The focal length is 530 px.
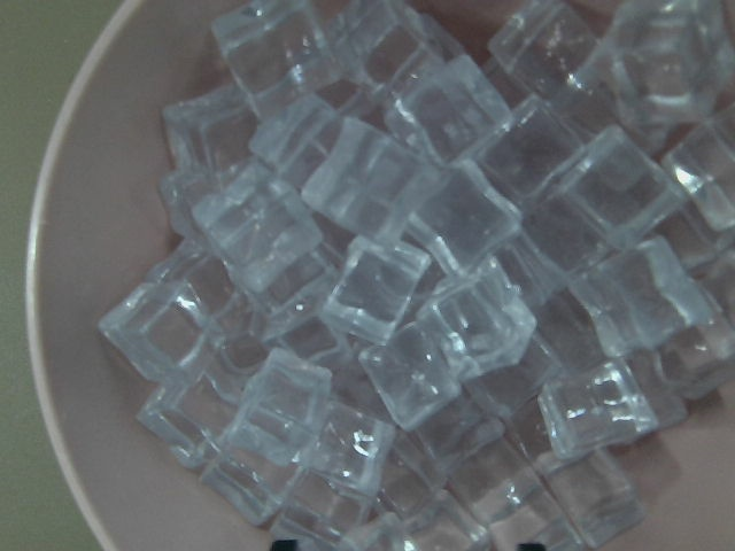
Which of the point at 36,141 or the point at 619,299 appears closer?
the point at 619,299

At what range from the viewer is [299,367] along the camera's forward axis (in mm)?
146

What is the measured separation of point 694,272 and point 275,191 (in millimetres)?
115

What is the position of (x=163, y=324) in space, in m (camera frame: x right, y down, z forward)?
(-0.054, 0.012, 0.141)

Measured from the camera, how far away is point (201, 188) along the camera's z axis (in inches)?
5.77

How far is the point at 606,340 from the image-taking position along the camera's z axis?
14.6 centimetres

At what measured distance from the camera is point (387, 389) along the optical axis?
0.15 m

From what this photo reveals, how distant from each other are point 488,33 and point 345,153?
5.2cm

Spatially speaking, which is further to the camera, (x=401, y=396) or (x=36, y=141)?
(x=36, y=141)

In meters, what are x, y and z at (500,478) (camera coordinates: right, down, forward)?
(0.038, 0.057, 0.152)

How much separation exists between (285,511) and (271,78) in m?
0.12

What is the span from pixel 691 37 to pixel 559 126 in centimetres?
3.6

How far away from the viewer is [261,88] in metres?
0.14

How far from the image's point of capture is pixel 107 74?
0.414ft

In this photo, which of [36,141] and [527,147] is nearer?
[527,147]

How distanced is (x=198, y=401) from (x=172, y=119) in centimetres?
7.5

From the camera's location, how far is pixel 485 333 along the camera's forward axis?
5.59 inches

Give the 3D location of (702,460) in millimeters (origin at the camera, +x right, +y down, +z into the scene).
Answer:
(94, 51, 149)

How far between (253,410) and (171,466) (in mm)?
26

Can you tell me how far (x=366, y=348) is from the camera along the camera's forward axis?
14.7cm

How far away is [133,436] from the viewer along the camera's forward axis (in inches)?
5.43
